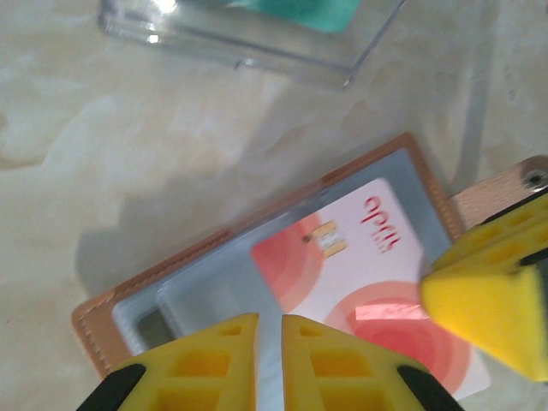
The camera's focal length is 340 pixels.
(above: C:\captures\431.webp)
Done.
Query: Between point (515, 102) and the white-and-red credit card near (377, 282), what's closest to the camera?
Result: the white-and-red credit card near (377, 282)
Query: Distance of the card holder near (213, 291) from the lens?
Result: 11.3 cm
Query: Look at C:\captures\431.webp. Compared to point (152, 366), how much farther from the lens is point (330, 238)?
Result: 5.5 cm
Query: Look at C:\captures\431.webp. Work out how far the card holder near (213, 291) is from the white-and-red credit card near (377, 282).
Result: 5.7 cm
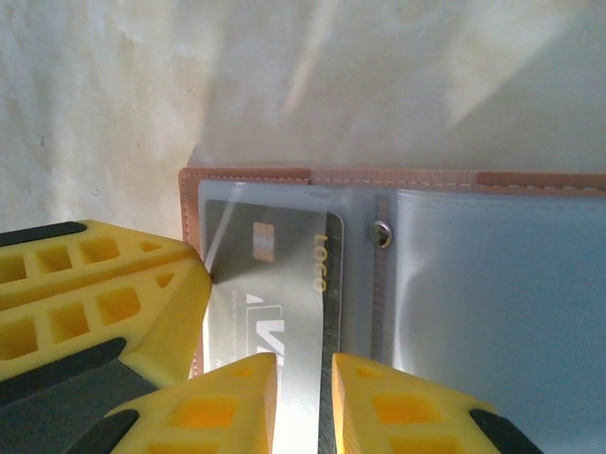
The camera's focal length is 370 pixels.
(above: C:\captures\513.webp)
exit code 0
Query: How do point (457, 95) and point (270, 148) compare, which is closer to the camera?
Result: point (457, 95)
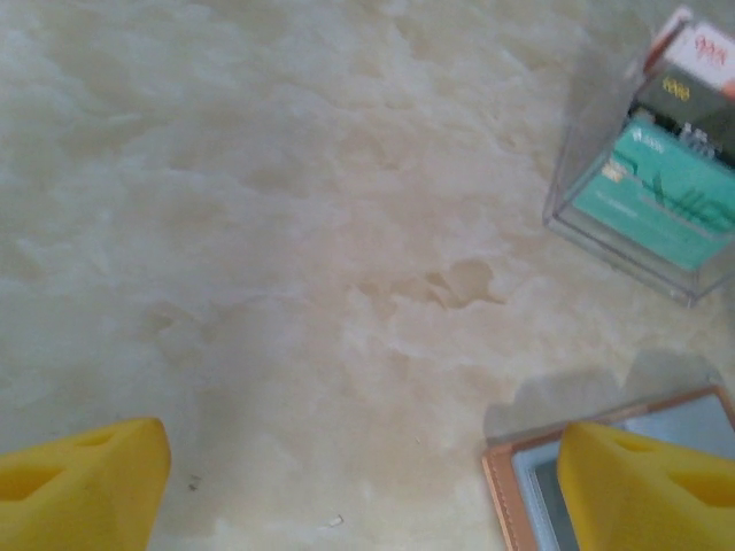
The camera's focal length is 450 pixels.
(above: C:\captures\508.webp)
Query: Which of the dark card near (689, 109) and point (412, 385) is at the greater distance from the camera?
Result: the dark card near (689, 109)
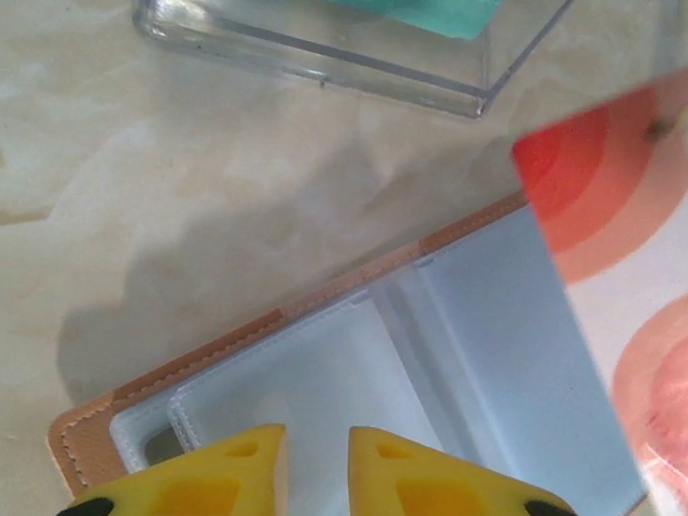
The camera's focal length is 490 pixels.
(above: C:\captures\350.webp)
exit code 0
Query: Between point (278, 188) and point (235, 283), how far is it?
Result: 2.8 cm
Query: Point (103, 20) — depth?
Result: 12.0 cm
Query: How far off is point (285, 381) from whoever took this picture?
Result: 11.8 cm
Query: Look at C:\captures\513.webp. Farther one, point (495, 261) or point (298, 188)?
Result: point (298, 188)
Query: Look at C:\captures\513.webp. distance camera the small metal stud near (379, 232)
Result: 9.2 cm
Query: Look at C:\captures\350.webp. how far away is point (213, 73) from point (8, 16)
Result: 4.8 cm
